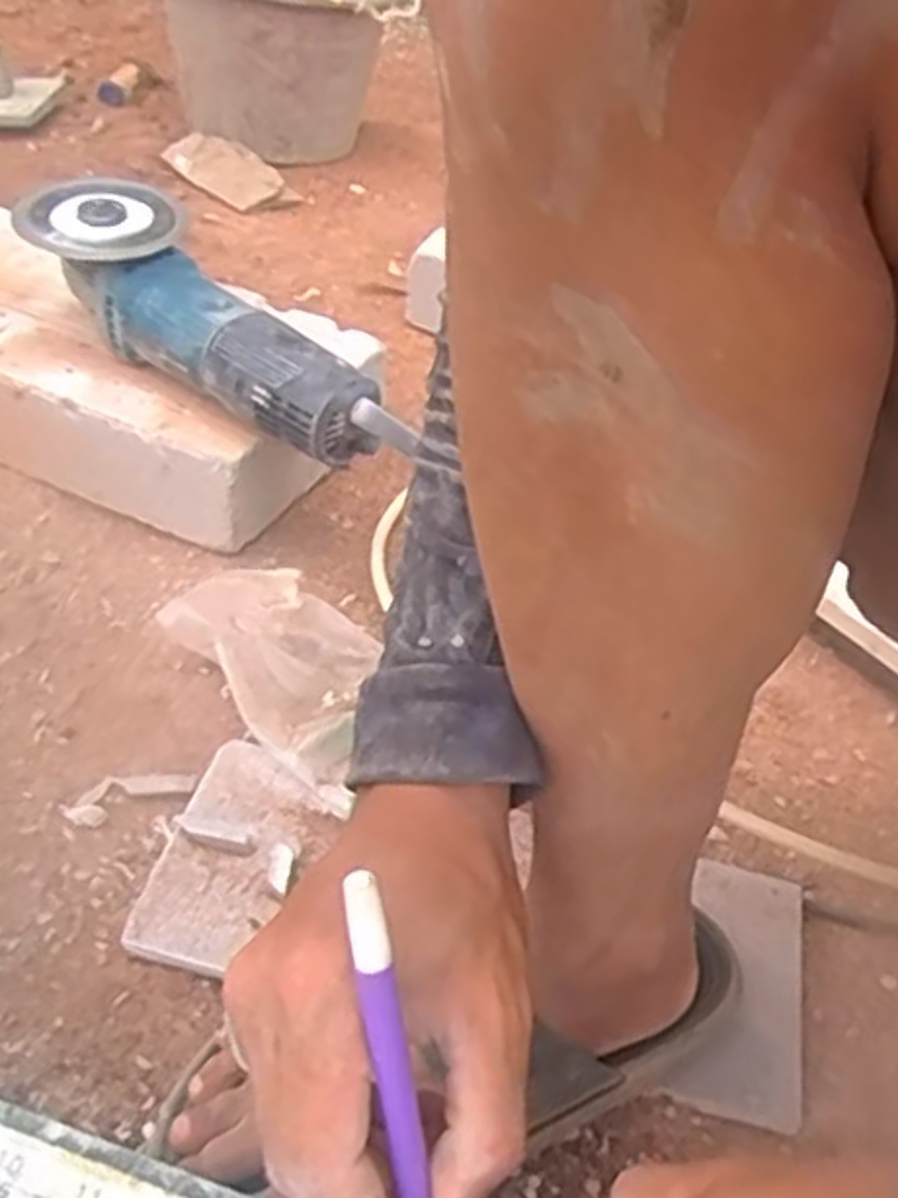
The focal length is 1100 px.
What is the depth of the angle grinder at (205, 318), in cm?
67.2
